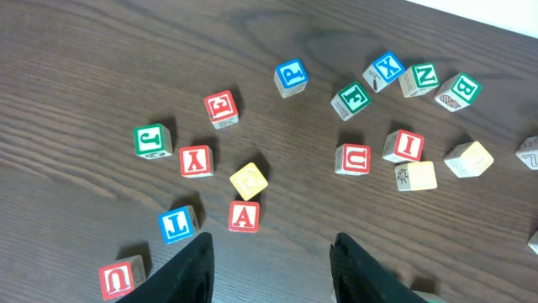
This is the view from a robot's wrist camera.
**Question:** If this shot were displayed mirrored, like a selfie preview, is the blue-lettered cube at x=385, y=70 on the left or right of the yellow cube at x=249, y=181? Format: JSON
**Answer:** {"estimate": "left"}

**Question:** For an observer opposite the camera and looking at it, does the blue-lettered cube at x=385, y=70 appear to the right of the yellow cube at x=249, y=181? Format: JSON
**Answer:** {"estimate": "no"}

